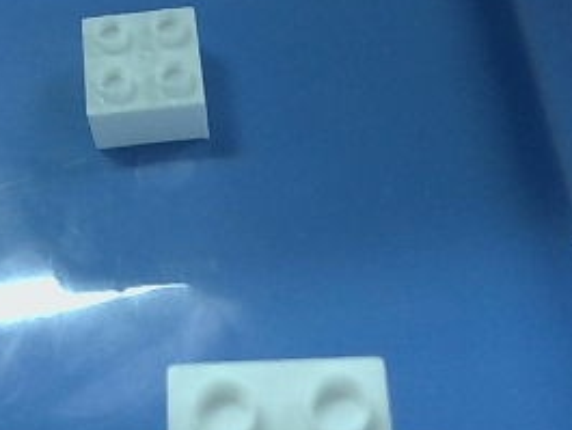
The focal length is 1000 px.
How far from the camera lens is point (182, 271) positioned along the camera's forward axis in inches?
10.35

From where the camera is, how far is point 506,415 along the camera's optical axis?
0.821ft

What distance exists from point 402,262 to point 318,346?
0.032 m

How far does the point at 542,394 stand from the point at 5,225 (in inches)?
5.69

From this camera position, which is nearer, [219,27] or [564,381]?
[564,381]

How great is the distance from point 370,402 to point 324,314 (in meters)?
0.112

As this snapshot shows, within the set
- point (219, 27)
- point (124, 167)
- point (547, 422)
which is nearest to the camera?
point (547, 422)

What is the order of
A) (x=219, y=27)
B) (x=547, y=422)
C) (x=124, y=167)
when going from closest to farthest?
(x=547, y=422) < (x=124, y=167) < (x=219, y=27)

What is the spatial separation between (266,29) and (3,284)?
10.7cm

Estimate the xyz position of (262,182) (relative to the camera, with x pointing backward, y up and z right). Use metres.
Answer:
(-0.275, 0.009, -0.007)

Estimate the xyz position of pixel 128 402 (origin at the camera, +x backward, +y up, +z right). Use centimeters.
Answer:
(-24.9, -4.6, -3.9)

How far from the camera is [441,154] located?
280 mm

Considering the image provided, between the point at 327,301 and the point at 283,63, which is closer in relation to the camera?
the point at 327,301

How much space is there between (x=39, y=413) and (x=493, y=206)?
0.425 ft

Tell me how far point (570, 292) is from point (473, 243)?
0.088 ft

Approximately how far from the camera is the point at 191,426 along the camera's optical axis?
14.5cm

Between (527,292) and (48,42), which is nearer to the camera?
(527,292)

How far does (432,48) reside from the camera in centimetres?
29.5

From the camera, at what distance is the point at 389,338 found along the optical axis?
10.13 inches

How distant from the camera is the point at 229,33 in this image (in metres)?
0.296

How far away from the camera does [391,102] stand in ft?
0.941

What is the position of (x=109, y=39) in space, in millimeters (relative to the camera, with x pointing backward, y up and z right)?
(-268, 47, -48)

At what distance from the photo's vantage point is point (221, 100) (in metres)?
0.286
